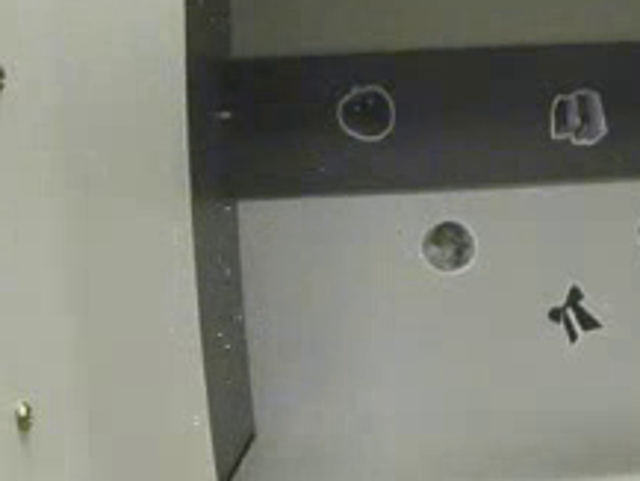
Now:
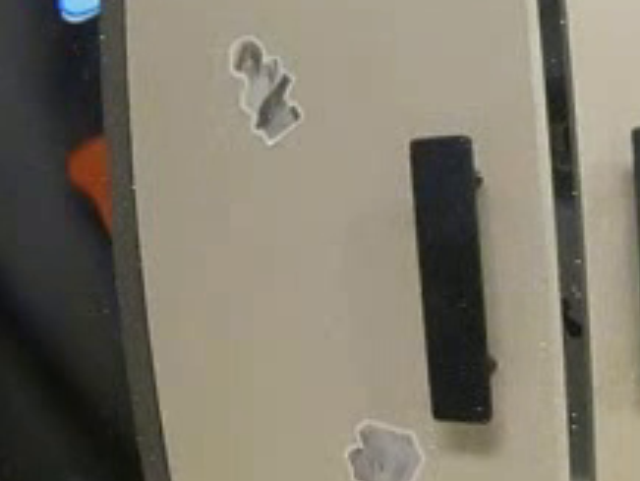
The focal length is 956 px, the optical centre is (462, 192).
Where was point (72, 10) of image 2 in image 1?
out of view
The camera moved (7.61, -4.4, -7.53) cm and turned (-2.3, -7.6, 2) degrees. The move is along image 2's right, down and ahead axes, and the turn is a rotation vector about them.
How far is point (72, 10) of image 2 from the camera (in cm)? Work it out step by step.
Match in image 1: out of view, so can't triangulate
Estimated depth ≈ 118.9 cm
